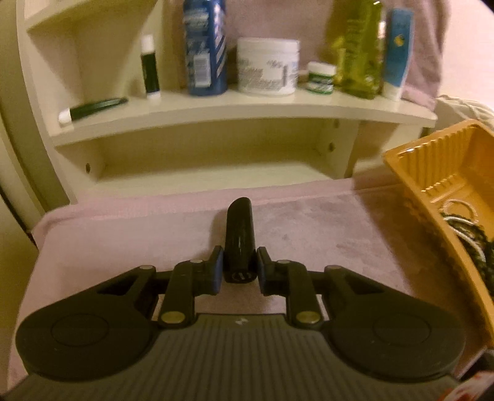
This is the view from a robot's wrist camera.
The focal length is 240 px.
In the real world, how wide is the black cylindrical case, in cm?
roughly 2.0 cm
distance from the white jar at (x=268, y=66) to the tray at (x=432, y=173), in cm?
roughly 23.0 cm
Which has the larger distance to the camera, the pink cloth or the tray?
the tray
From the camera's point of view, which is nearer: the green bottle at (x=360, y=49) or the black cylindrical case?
the black cylindrical case
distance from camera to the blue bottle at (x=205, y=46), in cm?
roughly 17.2 cm
